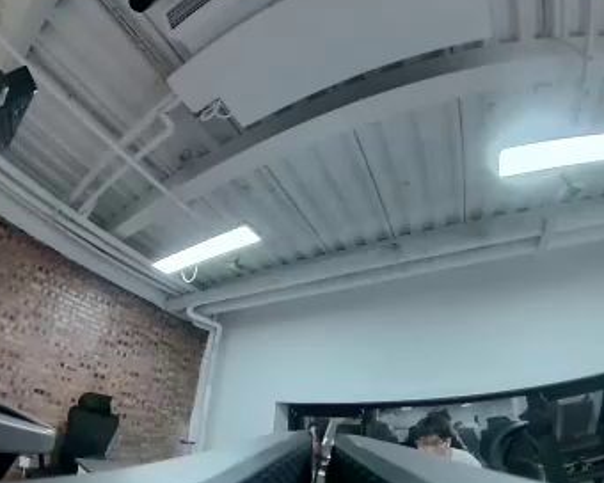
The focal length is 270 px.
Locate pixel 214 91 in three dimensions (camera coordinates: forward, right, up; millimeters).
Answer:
(1382, -478, 821)

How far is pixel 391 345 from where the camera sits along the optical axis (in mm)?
2317

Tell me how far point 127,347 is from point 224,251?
69.72 inches

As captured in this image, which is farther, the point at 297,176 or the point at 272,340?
the point at 272,340

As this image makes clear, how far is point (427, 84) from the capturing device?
49.65 inches

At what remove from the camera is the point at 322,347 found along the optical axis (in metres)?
2.655

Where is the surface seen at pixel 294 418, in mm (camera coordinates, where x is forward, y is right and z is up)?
(2527, -117, -1914)

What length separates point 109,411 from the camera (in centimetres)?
179.0

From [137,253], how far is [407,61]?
2.743m

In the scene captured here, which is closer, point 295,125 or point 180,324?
point 295,125

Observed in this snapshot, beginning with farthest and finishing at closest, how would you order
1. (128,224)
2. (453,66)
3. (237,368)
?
(237,368), (128,224), (453,66)

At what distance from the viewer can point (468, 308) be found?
214.1 cm

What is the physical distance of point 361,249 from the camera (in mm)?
2377

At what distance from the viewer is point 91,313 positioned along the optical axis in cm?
236.9

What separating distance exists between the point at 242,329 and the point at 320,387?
4.379 feet

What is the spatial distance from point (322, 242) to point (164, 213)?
1533 millimetres

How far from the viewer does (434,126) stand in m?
1.727

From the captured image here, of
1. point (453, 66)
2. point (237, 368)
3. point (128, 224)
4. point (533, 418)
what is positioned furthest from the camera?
point (237, 368)

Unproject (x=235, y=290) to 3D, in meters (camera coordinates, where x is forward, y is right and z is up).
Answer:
(2.824, -0.722, -0.513)

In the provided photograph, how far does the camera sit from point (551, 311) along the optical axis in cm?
172.0

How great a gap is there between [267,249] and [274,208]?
608 mm

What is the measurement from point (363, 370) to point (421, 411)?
2.200 feet

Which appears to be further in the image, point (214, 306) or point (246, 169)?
point (214, 306)
